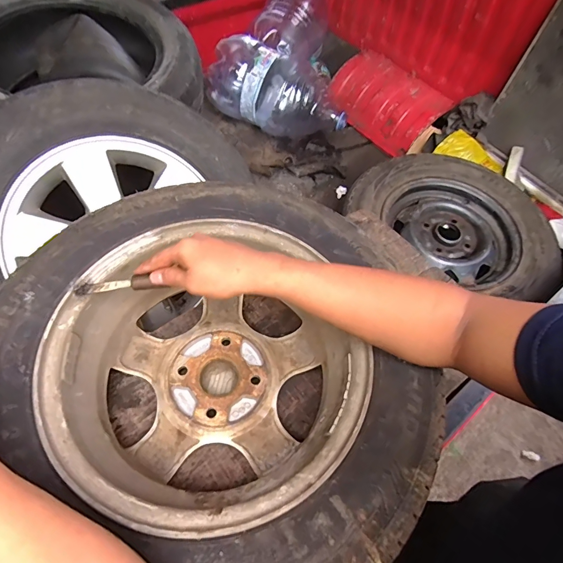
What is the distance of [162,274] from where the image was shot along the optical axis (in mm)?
414

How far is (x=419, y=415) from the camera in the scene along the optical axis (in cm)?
37.4

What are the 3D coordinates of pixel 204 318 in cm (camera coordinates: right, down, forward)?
(-11.4, 5.5, 55.8)

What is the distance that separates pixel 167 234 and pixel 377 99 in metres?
1.096

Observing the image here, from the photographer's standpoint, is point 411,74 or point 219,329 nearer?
point 219,329

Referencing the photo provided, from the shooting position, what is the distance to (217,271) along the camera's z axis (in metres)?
0.379

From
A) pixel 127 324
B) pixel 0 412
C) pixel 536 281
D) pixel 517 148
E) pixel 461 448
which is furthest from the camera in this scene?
pixel 461 448

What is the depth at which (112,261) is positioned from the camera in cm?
46.9

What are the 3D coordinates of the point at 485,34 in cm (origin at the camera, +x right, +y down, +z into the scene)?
(59.6, -71.9, 109.5)

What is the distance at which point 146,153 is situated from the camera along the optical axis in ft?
2.165

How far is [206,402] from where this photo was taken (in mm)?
492

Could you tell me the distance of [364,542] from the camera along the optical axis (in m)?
0.317

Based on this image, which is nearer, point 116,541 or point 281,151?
point 116,541

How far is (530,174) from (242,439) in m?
1.142

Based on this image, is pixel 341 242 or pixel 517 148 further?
pixel 517 148

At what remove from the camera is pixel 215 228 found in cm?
51.3

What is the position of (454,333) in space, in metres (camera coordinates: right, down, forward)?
(0.163, 0.049, 0.354)

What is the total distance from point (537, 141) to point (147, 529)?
49.54 inches

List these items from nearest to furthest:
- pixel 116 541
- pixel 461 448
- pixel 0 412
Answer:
pixel 116 541
pixel 0 412
pixel 461 448

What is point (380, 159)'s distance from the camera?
1281 millimetres

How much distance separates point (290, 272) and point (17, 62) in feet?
3.463

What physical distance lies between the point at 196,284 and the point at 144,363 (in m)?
0.207

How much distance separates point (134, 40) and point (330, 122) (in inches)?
24.47
